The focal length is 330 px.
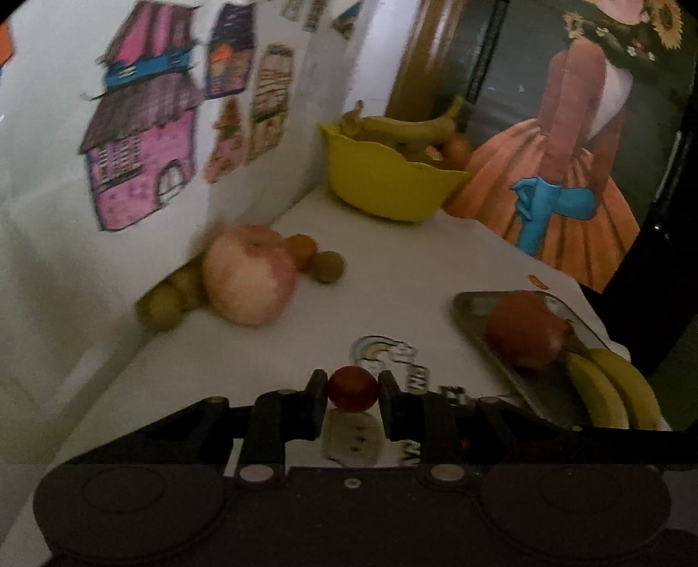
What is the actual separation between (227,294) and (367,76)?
0.486m

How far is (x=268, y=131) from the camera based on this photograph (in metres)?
0.246

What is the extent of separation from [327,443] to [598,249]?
0.943 m

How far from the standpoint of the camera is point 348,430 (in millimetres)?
172

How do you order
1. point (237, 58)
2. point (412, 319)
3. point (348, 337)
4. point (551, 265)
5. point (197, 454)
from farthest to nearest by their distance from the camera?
point (551, 265), point (412, 319), point (348, 337), point (237, 58), point (197, 454)

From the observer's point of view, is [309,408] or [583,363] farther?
[583,363]

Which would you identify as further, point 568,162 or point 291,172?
point 568,162

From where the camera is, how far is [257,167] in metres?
0.254

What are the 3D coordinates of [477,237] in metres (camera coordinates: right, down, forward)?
(0.208, -0.105, 0.506)

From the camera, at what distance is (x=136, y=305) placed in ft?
0.537

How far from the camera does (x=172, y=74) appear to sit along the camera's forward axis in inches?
4.40

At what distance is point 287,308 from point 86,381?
5.98 inches

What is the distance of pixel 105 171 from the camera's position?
103 millimetres

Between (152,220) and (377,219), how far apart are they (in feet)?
1.074

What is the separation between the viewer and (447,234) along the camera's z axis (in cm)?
47.1

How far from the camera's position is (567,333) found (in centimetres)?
29.0

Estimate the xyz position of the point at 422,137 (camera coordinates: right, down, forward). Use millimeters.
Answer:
(92, -212, 379)
